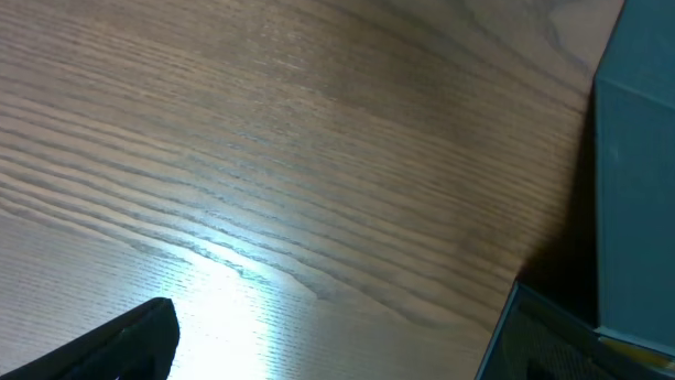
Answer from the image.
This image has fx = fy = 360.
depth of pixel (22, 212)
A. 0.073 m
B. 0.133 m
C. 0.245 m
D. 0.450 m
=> C
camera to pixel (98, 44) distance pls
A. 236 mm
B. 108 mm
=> A
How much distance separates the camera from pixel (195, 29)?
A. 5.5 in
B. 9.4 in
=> B
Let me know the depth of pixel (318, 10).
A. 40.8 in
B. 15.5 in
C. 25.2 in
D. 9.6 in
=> D
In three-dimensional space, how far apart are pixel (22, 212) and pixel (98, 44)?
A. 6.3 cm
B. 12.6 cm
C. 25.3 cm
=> B
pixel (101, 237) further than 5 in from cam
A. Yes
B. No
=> A
